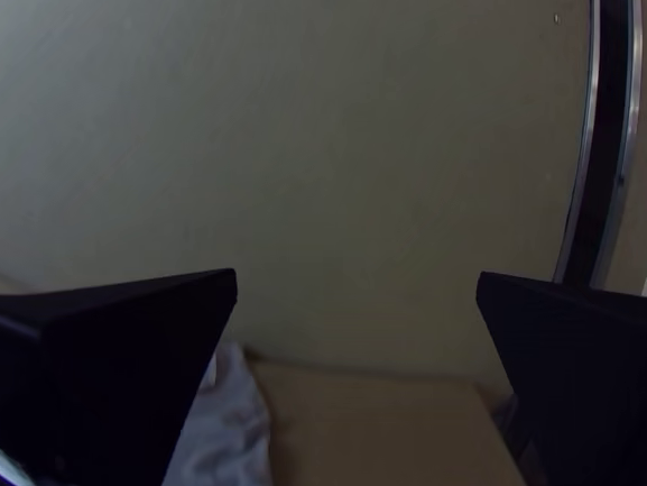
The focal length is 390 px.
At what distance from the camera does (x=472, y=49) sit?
0.459 meters

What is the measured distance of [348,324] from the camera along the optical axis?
570mm

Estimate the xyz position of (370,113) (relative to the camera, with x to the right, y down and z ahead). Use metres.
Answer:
(0.062, -0.172, 0.492)

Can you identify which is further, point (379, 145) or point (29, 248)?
point (29, 248)

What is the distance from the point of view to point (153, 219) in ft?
1.794

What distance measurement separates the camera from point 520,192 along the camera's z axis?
0.508 meters

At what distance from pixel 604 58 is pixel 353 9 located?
40.8 centimetres

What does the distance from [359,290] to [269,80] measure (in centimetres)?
32.1

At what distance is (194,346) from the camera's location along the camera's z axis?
3.43 inches

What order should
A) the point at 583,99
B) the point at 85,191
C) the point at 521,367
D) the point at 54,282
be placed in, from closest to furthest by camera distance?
the point at 521,367 → the point at 583,99 → the point at 85,191 → the point at 54,282

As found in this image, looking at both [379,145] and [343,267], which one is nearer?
[379,145]

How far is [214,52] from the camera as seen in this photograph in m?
0.479

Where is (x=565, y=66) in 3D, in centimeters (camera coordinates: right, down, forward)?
(36.5, -25.6, 45.3)

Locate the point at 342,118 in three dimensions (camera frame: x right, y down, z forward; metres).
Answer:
(0.024, -0.166, 0.496)

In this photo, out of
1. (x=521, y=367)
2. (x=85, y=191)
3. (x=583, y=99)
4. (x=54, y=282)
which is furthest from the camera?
(x=54, y=282)

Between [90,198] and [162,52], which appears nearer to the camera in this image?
[162,52]

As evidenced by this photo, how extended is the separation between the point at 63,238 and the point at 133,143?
23.1 cm

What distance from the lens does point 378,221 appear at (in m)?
0.529

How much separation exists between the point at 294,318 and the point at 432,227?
24.1cm

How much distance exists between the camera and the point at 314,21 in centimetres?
46.2

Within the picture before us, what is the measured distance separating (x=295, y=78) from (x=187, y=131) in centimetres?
17.2

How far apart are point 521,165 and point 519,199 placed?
0.050m

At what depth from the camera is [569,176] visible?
0.497m
